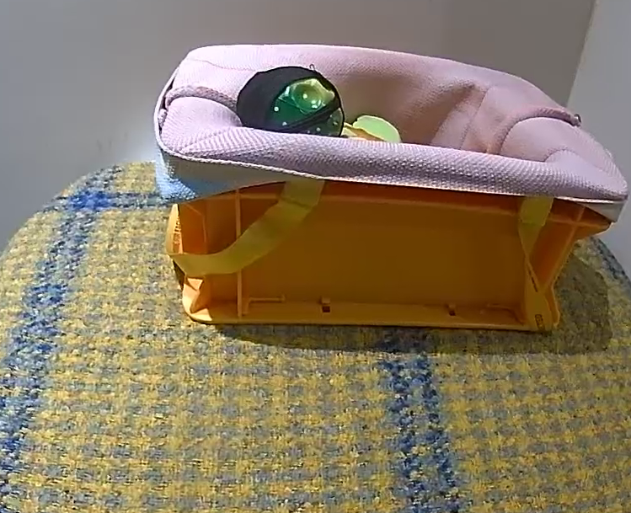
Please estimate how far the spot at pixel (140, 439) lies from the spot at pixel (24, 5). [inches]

17.9 inches

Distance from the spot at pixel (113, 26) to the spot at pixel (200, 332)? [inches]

13.6 inches

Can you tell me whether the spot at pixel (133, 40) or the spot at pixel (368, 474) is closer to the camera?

the spot at pixel (368, 474)

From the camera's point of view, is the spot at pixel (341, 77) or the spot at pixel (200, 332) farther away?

the spot at pixel (341, 77)

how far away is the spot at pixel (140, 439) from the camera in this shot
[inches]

11.1 inches

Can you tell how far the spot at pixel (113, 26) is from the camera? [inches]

18.7 inches

